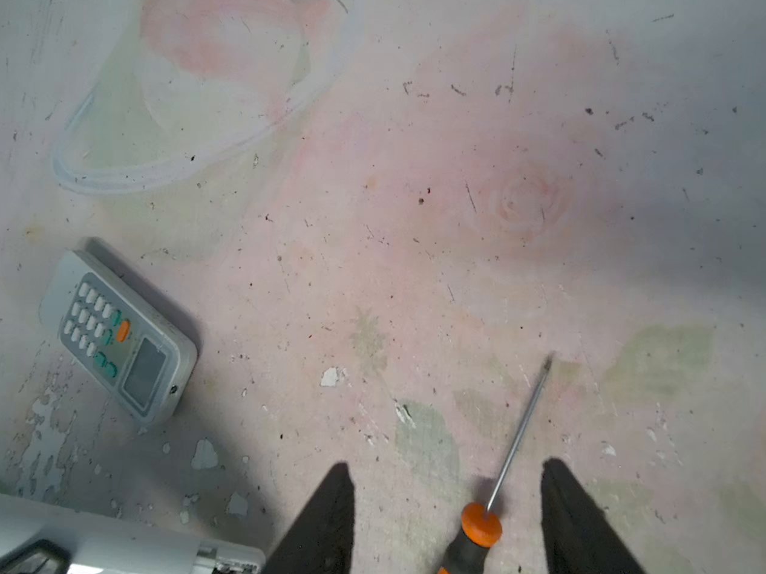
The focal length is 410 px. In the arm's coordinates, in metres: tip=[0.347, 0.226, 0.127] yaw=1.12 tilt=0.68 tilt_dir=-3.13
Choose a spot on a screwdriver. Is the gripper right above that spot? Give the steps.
Screwdriver: pixel (461, 566)
Where the gripper would land: (517, 390)
Offset right in the picture ≈ -0.025 m
Offset up in the picture ≈ -0.071 m
Picture right, in the arm's axes = (cos(yaw), sin(yaw)) = (cos(1.12), sin(1.12)) = (0.436, 0.900)
Picture up, in the arm's axes = (-sin(yaw), cos(yaw)) = (-0.900, 0.436)
Move = offset right · picture right + offset up · picture up = -0.025 · (0.436, 0.900) + (-0.071) · (-0.900, 0.436) = (0.053, -0.053) m
Target = tip + move = (0.347, 0.226) + (0.053, -0.053) = (0.400, 0.173) m
Length of the move = √(0.053² + (-0.053)²) = 0.075 m
Lined up (within 0.02 m)? 0.075 ≥ 0.02, so no
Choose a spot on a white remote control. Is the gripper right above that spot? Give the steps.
White remote control: pixel (139, 357)
Where the gripper would land: (517, 390)
Offset right in the picture ≈ -0.233 m
Offset up in the picture ≈ 0.009 m
Picture right, in the arm's axes = (cos(yaw), sin(yaw)) = (cos(1.12), sin(1.12)) = (0.436, 0.900)
Picture up, in the arm's axes = (-sin(yaw), cos(yaw)) = (-0.900, 0.436)
Move = offset right · picture right + offset up · picture up = -0.233 · (0.436, 0.900) + 0.009 · (-0.900, 0.436) = (-0.110, -0.206) m
Target = tip + move = (0.347, 0.226) + (-0.110, -0.206) = (0.237, 0.020) m
Length of the move = √((-0.110)² + (-0.206)²) = 0.234 m
Lined up (within 0.02 m)? 0.234 ≥ 0.02, so no
